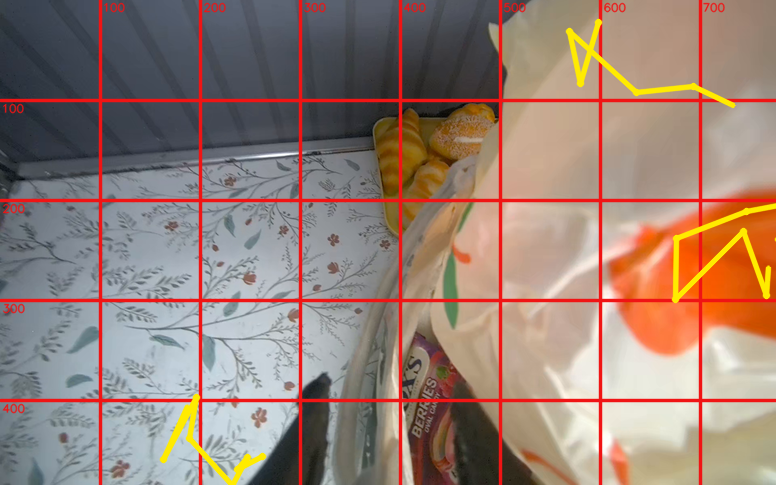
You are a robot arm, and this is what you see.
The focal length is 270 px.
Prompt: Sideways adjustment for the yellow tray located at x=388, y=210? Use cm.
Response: Right 0.5 cm.

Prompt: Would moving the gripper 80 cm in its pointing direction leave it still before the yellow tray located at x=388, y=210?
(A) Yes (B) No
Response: B

